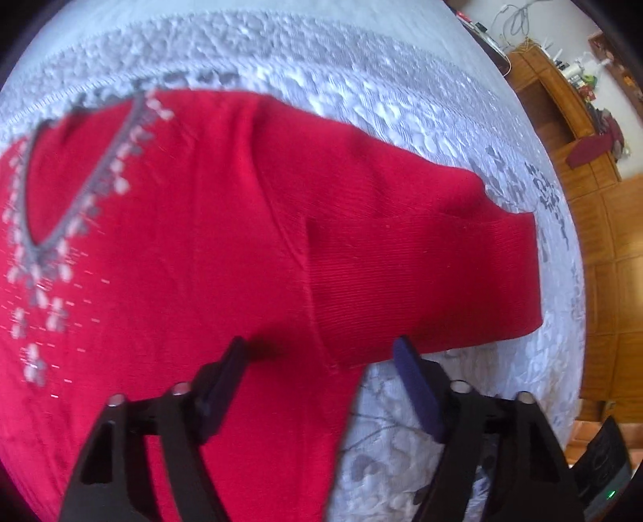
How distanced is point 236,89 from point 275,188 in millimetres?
112

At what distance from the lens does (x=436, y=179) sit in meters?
0.17

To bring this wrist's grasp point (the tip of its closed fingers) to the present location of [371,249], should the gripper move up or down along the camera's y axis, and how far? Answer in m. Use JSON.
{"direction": "up", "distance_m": 0.049}

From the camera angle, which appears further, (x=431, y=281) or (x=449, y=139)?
(x=449, y=139)

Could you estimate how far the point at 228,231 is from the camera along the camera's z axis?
131 mm

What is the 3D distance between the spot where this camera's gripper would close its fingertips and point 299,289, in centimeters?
2.9

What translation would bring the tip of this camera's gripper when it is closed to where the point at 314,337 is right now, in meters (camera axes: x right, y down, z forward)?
(-0.003, 0.001, 0.003)

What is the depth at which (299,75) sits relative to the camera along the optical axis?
0.567 feet

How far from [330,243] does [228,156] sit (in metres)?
0.09

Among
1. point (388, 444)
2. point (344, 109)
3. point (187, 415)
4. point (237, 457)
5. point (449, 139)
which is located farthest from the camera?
point (449, 139)

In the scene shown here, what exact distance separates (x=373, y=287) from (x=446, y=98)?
0.913ft

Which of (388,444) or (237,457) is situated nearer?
(237,457)

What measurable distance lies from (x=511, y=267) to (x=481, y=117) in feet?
0.79

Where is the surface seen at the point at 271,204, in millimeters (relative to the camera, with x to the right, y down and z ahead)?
(-29, -40, 140)

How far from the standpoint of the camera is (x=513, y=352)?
0.18 metres

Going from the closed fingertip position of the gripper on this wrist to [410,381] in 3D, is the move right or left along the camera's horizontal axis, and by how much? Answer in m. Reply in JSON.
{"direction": "right", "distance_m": 0.038}

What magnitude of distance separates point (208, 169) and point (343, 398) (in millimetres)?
162

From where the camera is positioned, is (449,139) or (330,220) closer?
(330,220)

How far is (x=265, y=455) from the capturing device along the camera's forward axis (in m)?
0.11

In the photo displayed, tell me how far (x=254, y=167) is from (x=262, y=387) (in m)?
0.13

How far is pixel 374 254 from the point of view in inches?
5.54

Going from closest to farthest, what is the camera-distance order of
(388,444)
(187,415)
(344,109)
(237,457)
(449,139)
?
1. (187,415)
2. (237,457)
3. (388,444)
4. (344,109)
5. (449,139)

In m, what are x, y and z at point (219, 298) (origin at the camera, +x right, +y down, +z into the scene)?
(-0.054, 0.014, 0.124)

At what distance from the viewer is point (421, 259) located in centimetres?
14.1

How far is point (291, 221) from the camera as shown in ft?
0.46

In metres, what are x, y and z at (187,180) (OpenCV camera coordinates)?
(-0.083, -0.058, 0.129)

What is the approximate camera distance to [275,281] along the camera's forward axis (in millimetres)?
133
